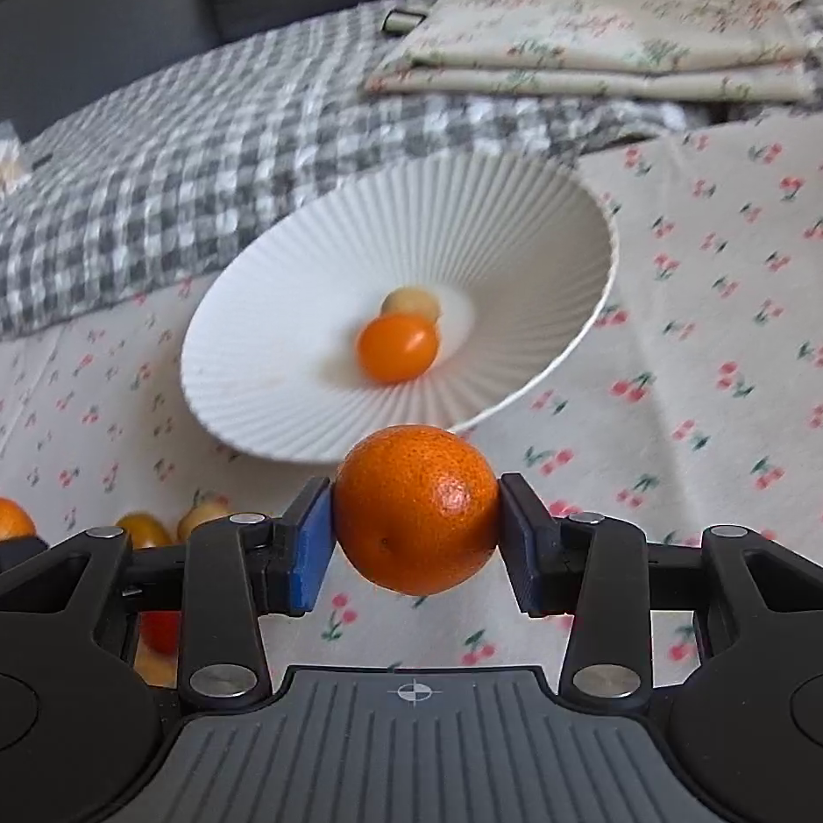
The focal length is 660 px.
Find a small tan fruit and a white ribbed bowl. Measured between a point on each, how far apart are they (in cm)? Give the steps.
Small tan fruit: at (412, 301), depth ≈ 31.4 cm
White ribbed bowl: at (241, 411), depth ≈ 28.2 cm
Difference across the image ≈ 9.0 cm
Depth difference = 31.4 − 28.2 = 3.2 cm
Distance = √(difference across the image² + depth difference²) = √(9.0² + 3.2²) = 9.6 cm
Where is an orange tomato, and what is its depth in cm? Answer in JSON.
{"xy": [396, 348], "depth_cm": 29.2}
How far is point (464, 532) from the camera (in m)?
0.122
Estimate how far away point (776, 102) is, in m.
0.350
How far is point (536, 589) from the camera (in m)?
0.095
